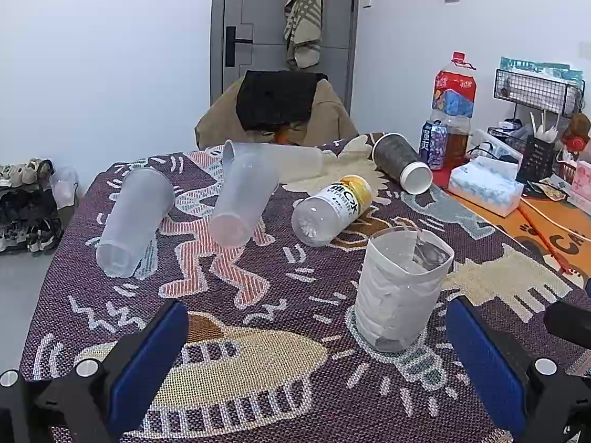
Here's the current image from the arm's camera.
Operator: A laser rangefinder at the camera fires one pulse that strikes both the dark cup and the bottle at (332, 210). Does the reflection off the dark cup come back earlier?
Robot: No.
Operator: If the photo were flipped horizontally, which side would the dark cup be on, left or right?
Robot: Left.
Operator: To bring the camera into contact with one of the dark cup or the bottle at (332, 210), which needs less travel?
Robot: The bottle.
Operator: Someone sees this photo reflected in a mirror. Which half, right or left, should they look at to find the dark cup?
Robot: Left.
